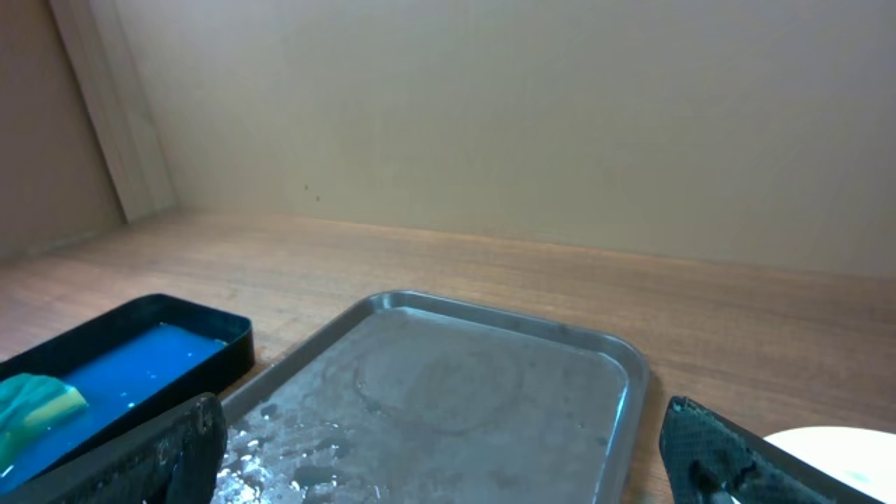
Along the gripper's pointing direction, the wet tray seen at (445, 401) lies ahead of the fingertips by 21.3 cm.
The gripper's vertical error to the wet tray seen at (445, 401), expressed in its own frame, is 19.4 cm down.
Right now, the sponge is 44.3 cm from the gripper tips.
